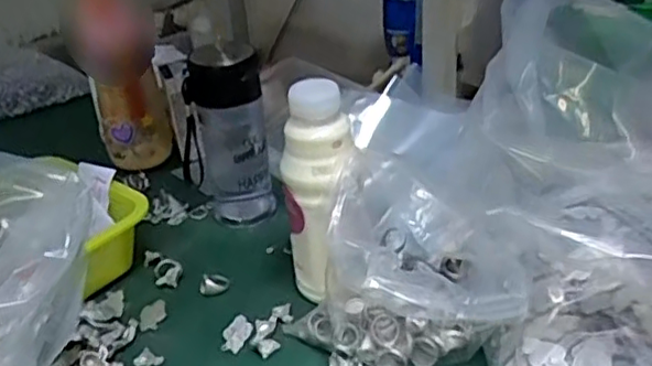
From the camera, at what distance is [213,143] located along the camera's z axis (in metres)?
0.698

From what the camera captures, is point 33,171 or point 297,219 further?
point 297,219

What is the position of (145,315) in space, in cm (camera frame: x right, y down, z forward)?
(-15.9, 11.7, 61.3)

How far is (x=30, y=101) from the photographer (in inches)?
39.50

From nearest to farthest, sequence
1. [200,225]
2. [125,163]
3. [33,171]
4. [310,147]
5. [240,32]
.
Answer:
1. [33,171]
2. [310,147]
3. [200,225]
4. [125,163]
5. [240,32]

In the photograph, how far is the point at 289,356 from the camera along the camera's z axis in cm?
56.4

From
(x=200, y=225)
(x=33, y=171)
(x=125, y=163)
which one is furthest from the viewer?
(x=125, y=163)

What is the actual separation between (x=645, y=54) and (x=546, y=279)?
0.212 meters

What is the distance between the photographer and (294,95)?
1.777ft

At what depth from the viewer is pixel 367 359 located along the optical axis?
543mm

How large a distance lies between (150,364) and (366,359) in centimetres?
17.4

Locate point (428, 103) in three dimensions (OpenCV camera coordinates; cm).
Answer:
(11.3, -8.7, 76.2)

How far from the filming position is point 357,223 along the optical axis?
55.1 cm

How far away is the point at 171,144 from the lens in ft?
2.781

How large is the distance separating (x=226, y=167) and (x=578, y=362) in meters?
0.387

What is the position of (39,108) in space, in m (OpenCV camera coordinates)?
(-0.416, -0.108, 1.008)

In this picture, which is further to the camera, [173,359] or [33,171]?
[173,359]

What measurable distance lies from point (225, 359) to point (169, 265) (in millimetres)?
128

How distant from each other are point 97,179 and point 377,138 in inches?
11.51

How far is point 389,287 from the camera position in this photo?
50.3 centimetres

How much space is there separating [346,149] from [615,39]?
24.0 centimetres

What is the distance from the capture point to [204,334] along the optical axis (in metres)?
0.592

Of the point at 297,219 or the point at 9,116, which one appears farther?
the point at 9,116
